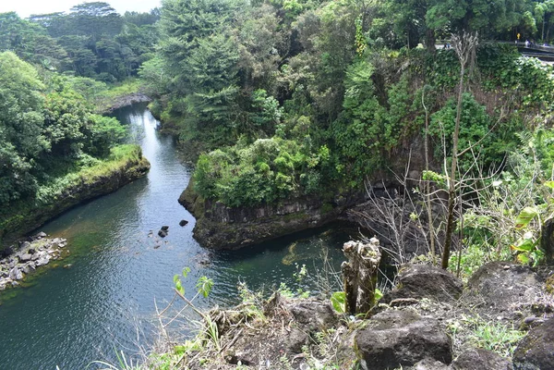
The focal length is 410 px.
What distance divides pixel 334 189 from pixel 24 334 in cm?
1751

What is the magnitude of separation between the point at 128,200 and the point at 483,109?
78.5 feet

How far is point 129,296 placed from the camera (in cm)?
2025

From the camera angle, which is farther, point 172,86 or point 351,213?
point 172,86

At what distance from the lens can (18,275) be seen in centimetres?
2277

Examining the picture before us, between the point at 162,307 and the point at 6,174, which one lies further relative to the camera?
the point at 6,174

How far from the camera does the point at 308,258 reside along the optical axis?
21.8 metres

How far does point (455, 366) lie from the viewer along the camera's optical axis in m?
3.79

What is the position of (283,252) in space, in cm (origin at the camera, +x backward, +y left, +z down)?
(-2281, -38, 375)

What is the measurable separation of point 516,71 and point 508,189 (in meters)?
13.0

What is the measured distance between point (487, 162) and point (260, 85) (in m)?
16.3

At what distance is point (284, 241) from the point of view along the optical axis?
2378 centimetres

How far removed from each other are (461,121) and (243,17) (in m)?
20.1

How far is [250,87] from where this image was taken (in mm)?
29375

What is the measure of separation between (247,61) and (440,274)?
25.4 metres

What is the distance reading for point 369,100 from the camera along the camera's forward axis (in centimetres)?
2328

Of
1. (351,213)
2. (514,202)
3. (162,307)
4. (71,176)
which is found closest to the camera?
(514,202)

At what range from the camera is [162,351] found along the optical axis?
6484mm

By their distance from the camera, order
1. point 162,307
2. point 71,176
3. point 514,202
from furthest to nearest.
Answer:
point 71,176, point 162,307, point 514,202

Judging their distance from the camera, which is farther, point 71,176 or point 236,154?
point 71,176

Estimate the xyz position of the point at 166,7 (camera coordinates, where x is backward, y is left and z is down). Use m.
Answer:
(-31.28, 8.36, -13.40)

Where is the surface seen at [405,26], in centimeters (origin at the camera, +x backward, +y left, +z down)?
(-2253, -703, -864)

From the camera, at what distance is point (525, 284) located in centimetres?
487
